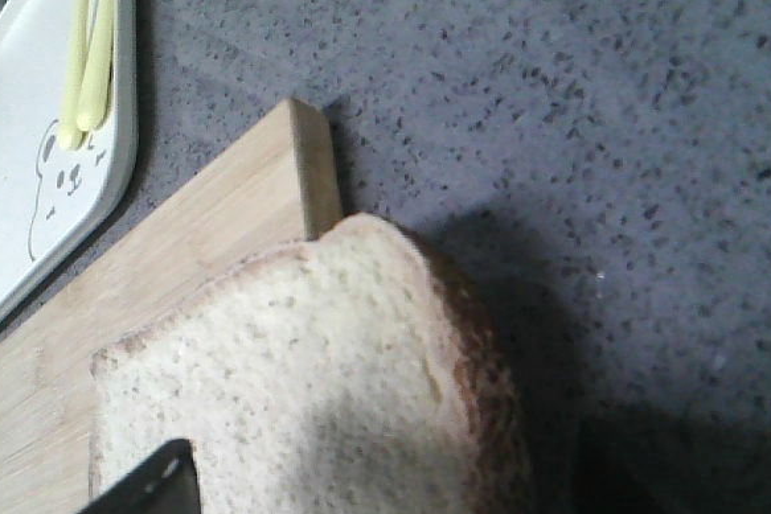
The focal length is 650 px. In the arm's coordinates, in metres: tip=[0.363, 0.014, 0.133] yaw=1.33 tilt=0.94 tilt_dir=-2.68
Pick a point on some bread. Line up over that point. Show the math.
Bread: at (319, 436)
Going straight down, the gripper lands at: (403, 479)
Gap right in the picture ≈ -0.022 m
Gap up in the picture ≈ 0.010 m
Picture right, in the arm's axes = (cos(yaw), sin(yaw)) = (cos(1.33), sin(1.33)) = (0.238, 0.971)
Picture up, in the arm's axes = (-sin(yaw), cos(yaw)) = (-0.971, 0.238)
Move = gap right × picture right + gap up × picture up = -0.022 × (0.238, 0.971) + 0.010 × (-0.971, 0.238) = (-0.015, -0.019) m
New position = tip + move = (0.363, 0.014) + (-0.015, -0.019) = (0.348, -0.005) m
Length of the move = √((-0.015)² + (-0.019)²) = 0.024 m
Lined up to begin with (within 0.02 m)? 0.024 ≥ 0.02, so no
